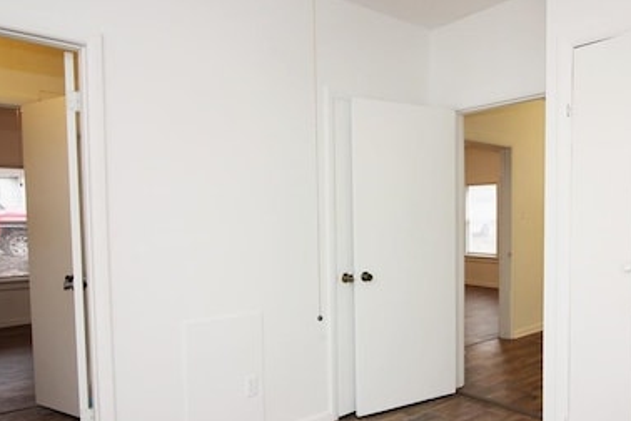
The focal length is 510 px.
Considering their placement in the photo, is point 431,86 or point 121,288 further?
point 431,86

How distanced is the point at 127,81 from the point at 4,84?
167 cm

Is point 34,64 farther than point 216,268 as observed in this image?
Yes

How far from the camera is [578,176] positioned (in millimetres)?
2327

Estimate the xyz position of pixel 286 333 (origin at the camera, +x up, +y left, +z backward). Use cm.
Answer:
(-78, 17, -323)

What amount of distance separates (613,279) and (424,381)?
5.87ft

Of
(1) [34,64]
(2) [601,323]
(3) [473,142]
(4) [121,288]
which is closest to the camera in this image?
(2) [601,323]

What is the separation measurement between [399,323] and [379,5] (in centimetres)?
222

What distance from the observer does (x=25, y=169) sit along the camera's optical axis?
13.3 ft

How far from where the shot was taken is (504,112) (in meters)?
5.28

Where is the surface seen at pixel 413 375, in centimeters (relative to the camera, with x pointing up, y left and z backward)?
(-119, -71, -355)

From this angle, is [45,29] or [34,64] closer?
[45,29]

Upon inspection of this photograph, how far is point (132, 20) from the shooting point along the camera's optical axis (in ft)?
9.14

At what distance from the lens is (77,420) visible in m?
3.70

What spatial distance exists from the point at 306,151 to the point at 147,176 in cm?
100

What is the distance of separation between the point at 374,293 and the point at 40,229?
241 centimetres

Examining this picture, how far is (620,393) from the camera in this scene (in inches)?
83.8

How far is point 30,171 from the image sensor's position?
399 cm

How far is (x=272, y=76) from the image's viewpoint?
3.23 m

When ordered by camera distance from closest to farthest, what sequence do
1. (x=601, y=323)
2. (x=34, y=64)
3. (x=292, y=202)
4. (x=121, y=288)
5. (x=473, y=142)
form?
(x=601, y=323)
(x=121, y=288)
(x=292, y=202)
(x=34, y=64)
(x=473, y=142)

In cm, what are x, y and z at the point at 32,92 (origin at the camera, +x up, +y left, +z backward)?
(82, 198, -401)

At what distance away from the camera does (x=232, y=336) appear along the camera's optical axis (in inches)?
118

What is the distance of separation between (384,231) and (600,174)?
1.54 m
